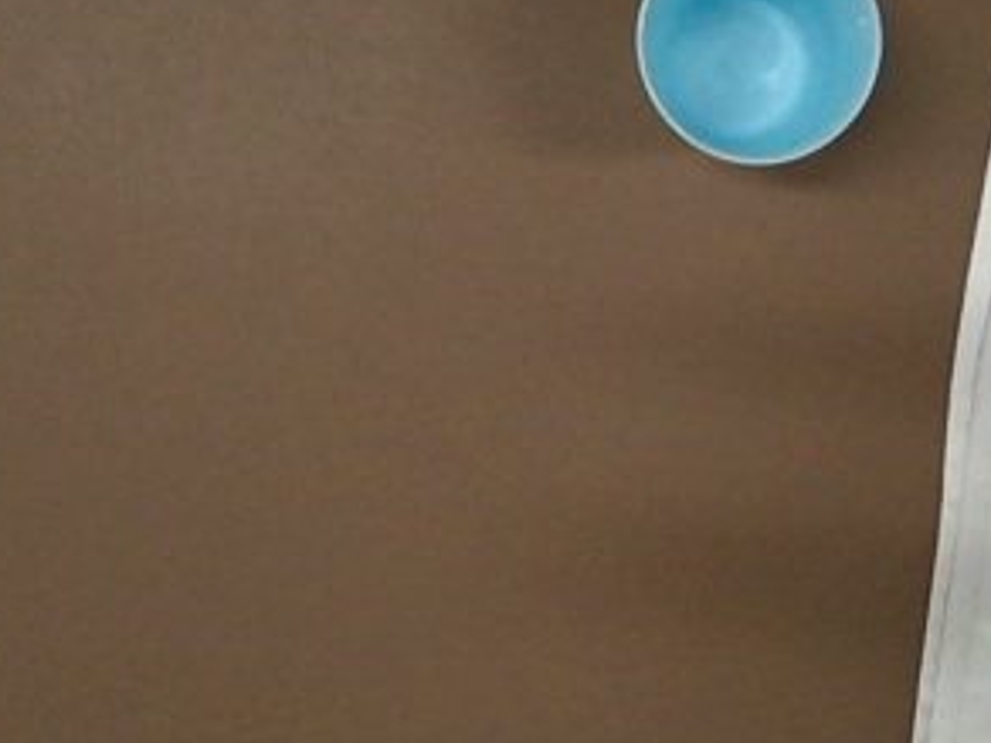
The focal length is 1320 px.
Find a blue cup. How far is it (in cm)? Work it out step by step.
Pixel: (761, 35)
Endpoints: (641, 61), (882, 21)
Size in pixels = sqrt((882 - 641)**2 + (61 - 21)**2) = 244 px
Real size ~ 8.4 cm
Distance from the camera = focal length * real size / size in pixels = 1320 * 8.4 / 244 = 45.4 cm
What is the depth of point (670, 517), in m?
0.513
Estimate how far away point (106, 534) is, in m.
0.514
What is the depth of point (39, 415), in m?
0.510
